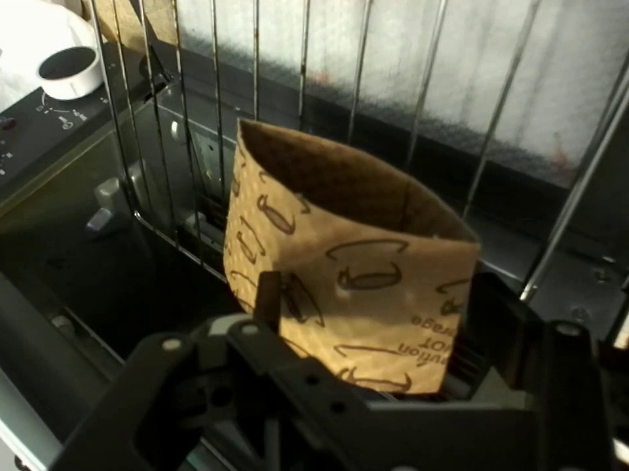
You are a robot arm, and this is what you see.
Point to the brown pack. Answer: (351, 261)
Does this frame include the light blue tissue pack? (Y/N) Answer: N
